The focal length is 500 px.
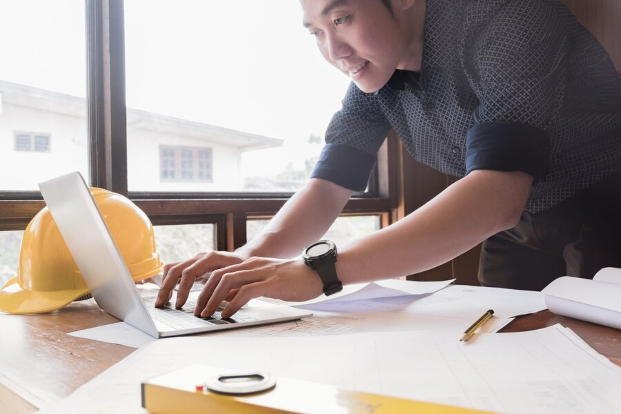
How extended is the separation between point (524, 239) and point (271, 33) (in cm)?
126

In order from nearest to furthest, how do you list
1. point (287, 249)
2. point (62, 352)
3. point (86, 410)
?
1. point (86, 410)
2. point (62, 352)
3. point (287, 249)

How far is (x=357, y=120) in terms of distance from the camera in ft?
4.42

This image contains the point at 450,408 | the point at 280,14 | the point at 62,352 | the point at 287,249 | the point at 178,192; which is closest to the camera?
the point at 450,408

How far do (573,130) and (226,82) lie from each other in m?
1.18

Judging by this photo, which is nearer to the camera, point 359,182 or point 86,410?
point 86,410

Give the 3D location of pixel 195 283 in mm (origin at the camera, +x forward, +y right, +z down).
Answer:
(1061, -244, 162)

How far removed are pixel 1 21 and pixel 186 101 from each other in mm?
563

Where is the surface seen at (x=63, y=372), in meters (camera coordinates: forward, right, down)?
(0.50, -0.25, 0.17)

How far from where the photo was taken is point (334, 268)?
0.78 m

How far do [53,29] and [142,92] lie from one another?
0.97ft

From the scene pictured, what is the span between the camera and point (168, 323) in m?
0.68

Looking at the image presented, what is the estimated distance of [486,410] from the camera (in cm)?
34

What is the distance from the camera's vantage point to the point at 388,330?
656mm

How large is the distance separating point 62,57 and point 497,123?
4.01 feet

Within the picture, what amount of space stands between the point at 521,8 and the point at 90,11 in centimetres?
119

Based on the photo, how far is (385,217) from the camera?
2242mm

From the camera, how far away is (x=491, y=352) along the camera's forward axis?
517mm

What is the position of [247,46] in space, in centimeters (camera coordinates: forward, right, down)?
(188, -24, -61)

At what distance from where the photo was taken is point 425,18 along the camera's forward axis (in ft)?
3.62

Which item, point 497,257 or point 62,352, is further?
point 497,257

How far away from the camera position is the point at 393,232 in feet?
2.62

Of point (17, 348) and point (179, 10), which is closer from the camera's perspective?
point (17, 348)
